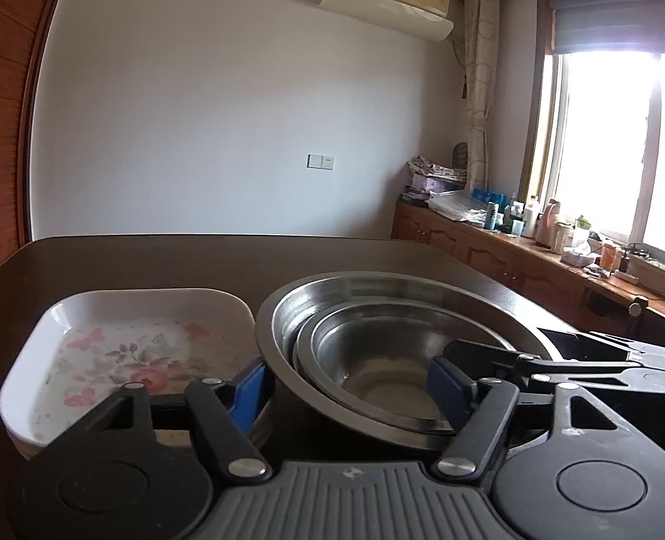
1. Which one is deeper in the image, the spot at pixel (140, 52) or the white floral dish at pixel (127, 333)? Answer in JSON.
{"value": "spot at pixel (140, 52)"}
